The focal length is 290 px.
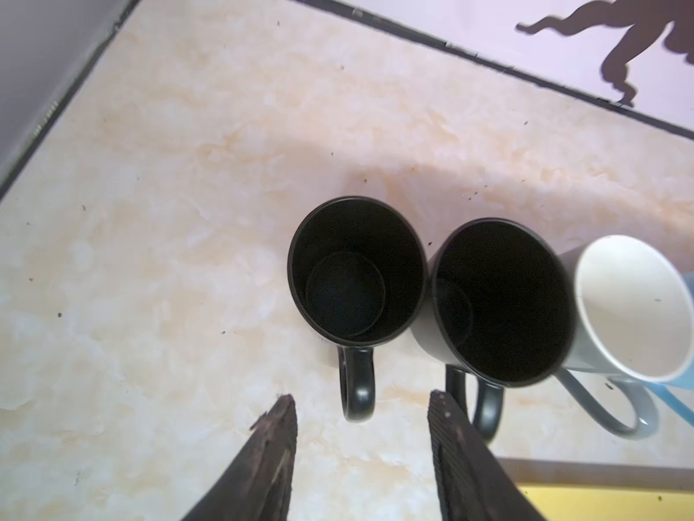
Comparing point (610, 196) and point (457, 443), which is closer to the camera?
point (457, 443)

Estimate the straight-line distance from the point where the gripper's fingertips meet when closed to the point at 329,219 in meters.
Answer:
0.117

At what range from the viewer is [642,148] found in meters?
0.326

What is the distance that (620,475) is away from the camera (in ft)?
0.773

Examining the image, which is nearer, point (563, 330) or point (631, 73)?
point (563, 330)

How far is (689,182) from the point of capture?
1.049ft

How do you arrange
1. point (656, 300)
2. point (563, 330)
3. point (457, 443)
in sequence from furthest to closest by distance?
1. point (656, 300)
2. point (563, 330)
3. point (457, 443)

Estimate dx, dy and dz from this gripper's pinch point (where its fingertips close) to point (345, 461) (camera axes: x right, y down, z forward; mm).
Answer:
(-5, 92, 125)

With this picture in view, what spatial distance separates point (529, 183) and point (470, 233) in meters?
0.181

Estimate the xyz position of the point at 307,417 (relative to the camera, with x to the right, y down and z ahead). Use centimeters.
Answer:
(-2.9, 11.1, 22.6)

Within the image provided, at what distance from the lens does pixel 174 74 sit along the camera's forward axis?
0.284 m

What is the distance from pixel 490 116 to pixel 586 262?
209mm

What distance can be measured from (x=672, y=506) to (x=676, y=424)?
61 millimetres

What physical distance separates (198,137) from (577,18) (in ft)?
1.382

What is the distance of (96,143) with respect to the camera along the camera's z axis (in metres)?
0.259

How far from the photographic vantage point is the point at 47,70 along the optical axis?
0.890 ft

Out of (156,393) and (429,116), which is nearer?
(156,393)

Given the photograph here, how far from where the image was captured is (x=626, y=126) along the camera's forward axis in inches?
13.07

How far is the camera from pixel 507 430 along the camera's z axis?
0.237 meters

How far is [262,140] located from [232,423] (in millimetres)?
226

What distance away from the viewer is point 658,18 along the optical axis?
0.286 metres

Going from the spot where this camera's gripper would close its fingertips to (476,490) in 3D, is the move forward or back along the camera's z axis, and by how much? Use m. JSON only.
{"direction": "back", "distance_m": 0.029}

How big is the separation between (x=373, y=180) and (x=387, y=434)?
0.206m

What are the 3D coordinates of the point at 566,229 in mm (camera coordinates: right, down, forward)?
(226, -31, 288)

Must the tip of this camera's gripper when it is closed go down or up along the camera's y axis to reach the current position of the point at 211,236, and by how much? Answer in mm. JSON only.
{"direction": "up", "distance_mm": 66}

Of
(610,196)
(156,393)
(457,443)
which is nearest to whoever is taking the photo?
(457,443)

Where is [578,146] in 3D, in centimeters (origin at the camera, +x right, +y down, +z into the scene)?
(26.5, -12.2, 31.6)
